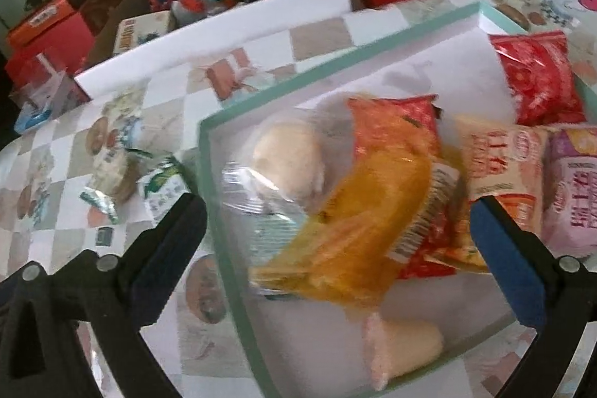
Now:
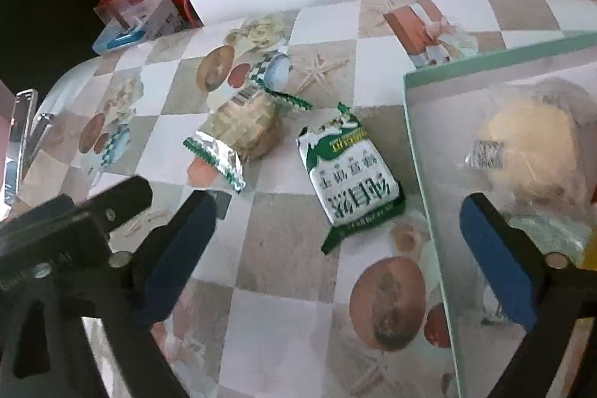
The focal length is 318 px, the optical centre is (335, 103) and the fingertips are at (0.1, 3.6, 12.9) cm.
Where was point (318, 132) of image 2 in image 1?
[150, 173]
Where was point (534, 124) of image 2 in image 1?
[272, 144]
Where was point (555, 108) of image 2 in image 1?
[305, 125]
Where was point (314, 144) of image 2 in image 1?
[147, 183]
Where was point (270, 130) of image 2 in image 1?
[127, 177]
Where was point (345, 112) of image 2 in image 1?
[166, 156]
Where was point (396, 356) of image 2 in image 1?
[217, 326]
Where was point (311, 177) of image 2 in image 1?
[146, 205]
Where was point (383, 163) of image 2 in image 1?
[186, 189]
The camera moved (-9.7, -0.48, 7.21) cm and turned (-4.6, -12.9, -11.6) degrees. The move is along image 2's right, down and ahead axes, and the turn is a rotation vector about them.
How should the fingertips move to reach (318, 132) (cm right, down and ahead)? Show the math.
Match in image 1: (150, 173)
Lens distortion: too large to triangulate
Estimated depth ≈ 18.9 cm
Right of the camera = (x - centre x) · depth / focal length = (318 - 335) · 18.9 / 318 = -1.0 cm
Down from the camera = (y - centre y) · depth / focal length = (132 - 103) · 18.9 / 318 = 1.7 cm
From the fingertips = (right, down, depth) - fingertips = (-1.0, 1.7, 18.9) - (0.1, 3.6, 12.9) = (-1.1, -1.9, 6.0) cm
Is that point where the fingertips would close? no
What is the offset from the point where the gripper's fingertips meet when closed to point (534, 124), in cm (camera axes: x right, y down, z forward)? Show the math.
Match in image 1: (272, 144)
Lens distortion: too large to triangulate
Estimated depth ≈ 13.3 cm
Right of the camera ≈ 9.8 cm
Down from the camera ≈ 1.0 cm
From the fingertips = (right, down, depth) - fingertips = (9.8, 1.0, 13.3) - (0.1, 3.6, 12.9) = (9.7, -2.6, 0.4) cm
Is that point where the fingertips would close? no
